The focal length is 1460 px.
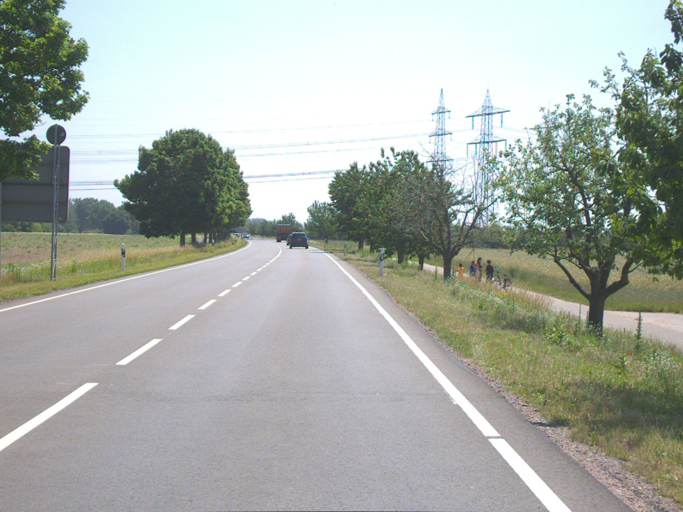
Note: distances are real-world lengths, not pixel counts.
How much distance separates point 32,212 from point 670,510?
3690cm

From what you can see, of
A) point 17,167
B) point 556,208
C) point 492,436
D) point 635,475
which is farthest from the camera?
point 17,167

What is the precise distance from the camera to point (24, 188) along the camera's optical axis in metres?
43.2

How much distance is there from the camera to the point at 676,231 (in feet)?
48.4

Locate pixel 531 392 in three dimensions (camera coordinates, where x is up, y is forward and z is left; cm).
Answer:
(-131, 1419, -184)

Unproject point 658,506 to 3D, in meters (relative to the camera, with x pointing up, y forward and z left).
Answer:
(-1.40, 8.30, -1.79)

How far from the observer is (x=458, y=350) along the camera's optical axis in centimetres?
1911

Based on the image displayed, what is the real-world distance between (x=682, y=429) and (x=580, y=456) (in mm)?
2229

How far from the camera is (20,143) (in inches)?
1499

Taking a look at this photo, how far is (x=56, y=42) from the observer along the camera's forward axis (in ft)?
115

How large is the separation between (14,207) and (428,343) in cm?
2582

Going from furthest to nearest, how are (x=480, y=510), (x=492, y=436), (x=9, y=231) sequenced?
(x=9, y=231) > (x=492, y=436) > (x=480, y=510)

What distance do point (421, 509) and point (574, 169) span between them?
65.7 feet

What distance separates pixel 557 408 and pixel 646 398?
1868 millimetres

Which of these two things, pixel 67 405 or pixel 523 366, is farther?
pixel 523 366

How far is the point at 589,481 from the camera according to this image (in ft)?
29.7

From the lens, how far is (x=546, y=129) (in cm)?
2714

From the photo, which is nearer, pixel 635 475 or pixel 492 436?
pixel 635 475

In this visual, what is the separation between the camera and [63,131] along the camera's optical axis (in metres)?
43.2

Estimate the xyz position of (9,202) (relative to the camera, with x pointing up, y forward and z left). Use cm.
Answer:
(155, 4277, 973)

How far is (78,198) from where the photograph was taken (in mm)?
43253

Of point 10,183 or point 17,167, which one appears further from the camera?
point 10,183

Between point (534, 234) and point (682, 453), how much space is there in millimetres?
19216
